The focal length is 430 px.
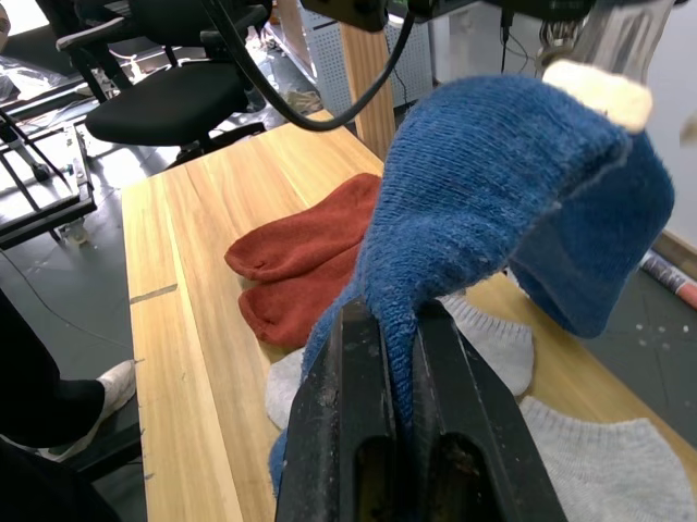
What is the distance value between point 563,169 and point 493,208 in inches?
0.57

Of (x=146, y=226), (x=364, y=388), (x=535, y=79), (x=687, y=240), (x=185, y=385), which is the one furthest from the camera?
(x=687, y=240)

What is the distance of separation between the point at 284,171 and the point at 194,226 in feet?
0.39

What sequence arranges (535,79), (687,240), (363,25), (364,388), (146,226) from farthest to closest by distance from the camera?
(687,240), (146,226), (363,25), (535,79), (364,388)

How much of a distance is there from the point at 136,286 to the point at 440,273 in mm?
382

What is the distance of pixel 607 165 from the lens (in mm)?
85

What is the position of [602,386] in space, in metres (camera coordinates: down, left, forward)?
(0.081, -0.160, 0.264)

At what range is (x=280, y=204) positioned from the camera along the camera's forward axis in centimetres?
44.4

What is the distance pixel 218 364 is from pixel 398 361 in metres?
0.28

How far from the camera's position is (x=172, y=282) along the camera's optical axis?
15.43 inches

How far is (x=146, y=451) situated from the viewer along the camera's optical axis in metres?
0.28

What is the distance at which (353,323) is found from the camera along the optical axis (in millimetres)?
76

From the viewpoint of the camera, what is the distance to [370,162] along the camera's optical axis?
47.0cm

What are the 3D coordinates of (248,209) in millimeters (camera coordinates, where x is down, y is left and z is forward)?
(-52, 105, 450)

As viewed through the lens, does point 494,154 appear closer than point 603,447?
Yes

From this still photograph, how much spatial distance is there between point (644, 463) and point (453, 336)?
0.24m

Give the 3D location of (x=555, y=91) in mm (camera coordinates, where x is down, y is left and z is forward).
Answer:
(-34, -42, 85)

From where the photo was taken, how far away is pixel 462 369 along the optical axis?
66 millimetres

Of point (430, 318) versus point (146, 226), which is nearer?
point (430, 318)

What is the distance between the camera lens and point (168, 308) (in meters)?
0.37

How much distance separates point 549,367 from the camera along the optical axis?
27.7 centimetres

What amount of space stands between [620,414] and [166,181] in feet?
1.69

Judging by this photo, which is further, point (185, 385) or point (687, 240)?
point (687, 240)
